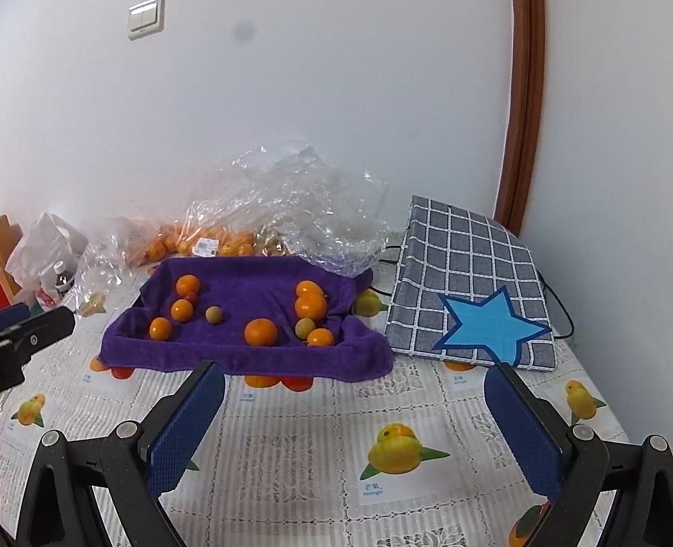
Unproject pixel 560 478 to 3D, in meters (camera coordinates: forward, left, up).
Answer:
(0.049, -0.054, -0.050)

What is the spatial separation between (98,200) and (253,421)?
0.694m

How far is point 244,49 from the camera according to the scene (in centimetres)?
48.4

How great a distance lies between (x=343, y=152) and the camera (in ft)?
2.002

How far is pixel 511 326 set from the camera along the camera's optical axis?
38.1 cm

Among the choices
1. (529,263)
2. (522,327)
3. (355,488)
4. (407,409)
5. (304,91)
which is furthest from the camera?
(304,91)

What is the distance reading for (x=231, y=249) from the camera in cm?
55.9

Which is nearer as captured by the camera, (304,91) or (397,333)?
(397,333)

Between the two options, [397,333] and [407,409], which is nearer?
[407,409]

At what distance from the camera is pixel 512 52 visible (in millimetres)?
480

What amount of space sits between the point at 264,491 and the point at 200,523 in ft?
0.239

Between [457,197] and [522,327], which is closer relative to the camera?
[522,327]

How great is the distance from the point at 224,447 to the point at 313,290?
25.0 cm

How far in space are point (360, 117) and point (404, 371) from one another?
0.482 m

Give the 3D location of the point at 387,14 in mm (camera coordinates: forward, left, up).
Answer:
(456, -90, 508)

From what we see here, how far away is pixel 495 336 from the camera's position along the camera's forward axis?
369 mm

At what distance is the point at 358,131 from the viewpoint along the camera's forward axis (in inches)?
23.20

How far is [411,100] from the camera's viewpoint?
1.822 ft

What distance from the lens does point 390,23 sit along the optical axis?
18.40 inches

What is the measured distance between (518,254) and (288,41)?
59.0cm

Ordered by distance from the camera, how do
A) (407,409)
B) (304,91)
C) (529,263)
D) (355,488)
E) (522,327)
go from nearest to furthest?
(355,488)
(407,409)
(522,327)
(529,263)
(304,91)

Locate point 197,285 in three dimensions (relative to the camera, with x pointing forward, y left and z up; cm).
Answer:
(47.3, 22.4, -1.9)

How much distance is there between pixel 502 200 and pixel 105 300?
86.3 centimetres
